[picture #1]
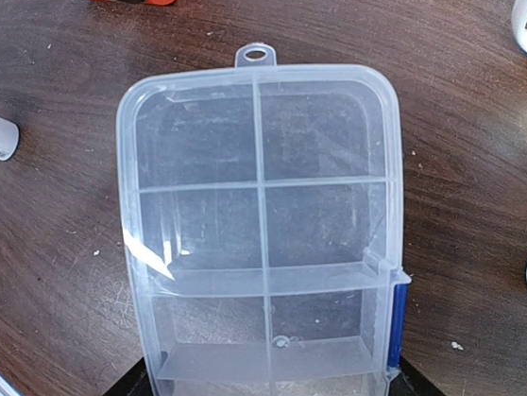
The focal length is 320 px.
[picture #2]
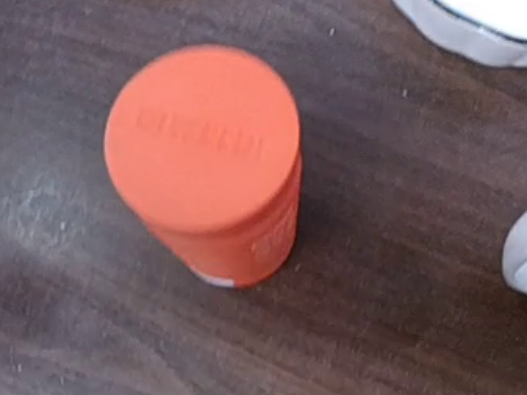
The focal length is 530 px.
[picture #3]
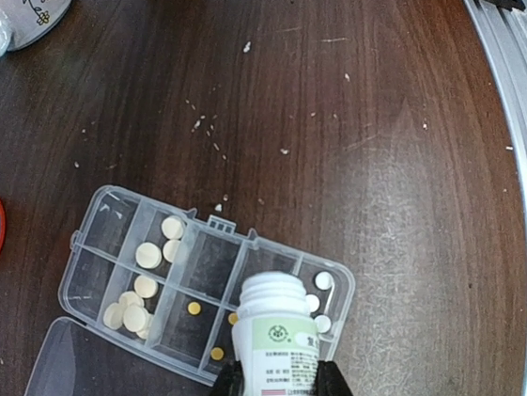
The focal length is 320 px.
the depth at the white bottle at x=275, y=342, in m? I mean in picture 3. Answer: 0.082 meters
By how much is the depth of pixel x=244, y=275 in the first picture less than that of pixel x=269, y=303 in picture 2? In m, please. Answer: 0.142 meters
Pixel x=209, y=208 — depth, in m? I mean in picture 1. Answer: 0.083 meters
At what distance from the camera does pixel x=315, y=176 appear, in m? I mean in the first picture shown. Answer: 0.083 meters
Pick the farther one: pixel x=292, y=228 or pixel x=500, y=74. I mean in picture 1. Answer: Pixel x=500, y=74
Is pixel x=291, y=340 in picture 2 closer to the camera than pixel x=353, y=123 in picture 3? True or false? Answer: False
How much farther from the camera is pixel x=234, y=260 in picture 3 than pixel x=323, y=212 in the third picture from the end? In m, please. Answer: 0.060 meters
